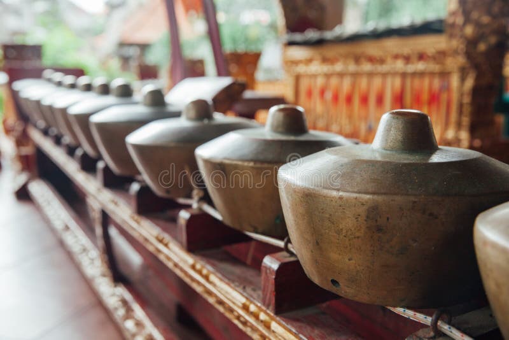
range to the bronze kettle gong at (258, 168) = 103 cm.
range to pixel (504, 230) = 72 cm.
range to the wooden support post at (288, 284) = 101 cm.
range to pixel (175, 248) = 130 cm.
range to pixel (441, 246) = 81 cm.
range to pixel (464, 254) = 82 cm.
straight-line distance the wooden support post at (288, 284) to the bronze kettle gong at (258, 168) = 16 cm.
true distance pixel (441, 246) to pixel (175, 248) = 59 cm.
